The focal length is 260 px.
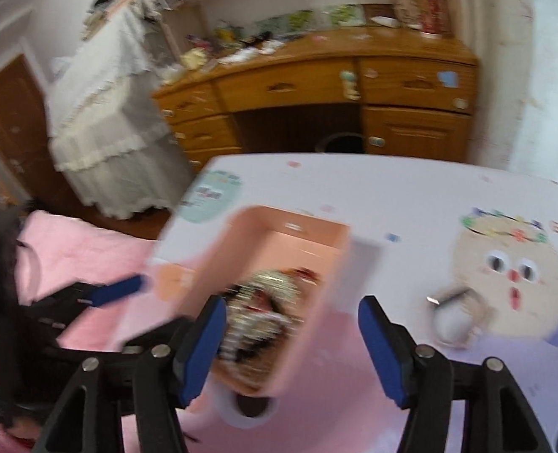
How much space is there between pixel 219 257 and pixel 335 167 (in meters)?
0.208

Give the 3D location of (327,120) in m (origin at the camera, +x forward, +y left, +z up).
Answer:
(1.041, -0.204, 0.462)

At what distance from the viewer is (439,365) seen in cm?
6.0

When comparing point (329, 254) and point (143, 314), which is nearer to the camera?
point (329, 254)

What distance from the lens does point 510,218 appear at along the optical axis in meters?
0.223

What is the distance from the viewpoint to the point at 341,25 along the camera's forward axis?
2.847 ft

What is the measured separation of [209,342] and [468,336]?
0.738ft

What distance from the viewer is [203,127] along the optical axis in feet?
3.201

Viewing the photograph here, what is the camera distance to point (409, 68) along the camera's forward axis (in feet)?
1.714

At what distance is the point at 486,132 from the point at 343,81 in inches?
16.56

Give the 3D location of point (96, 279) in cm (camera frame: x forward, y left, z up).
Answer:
(56.1, 49.5, -13.8)

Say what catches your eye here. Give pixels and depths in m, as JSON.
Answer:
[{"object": "cartoon tablecloth", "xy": [418, 203], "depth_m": 0.281}, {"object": "box", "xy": [304, 237], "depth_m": 0.293}, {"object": "pink wristwatch", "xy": [456, 317], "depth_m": 0.189}]

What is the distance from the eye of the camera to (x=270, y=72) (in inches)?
27.11

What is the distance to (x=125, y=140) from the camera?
1.039 meters

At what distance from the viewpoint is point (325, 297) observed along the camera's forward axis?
0.731 feet

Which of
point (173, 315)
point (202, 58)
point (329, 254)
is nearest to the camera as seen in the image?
point (173, 315)

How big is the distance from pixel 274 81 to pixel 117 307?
0.764 m

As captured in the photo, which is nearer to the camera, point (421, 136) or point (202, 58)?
point (421, 136)
